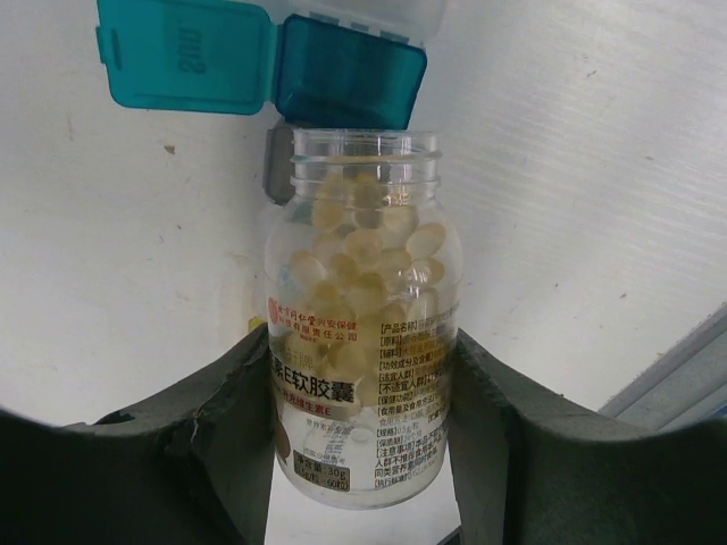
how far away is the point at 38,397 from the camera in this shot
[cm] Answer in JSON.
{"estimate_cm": 29.7}
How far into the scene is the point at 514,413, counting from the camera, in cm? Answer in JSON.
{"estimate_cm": 7.5}
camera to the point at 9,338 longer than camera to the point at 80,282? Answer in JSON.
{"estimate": true}
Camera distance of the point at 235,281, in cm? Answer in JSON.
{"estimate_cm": 20.4}
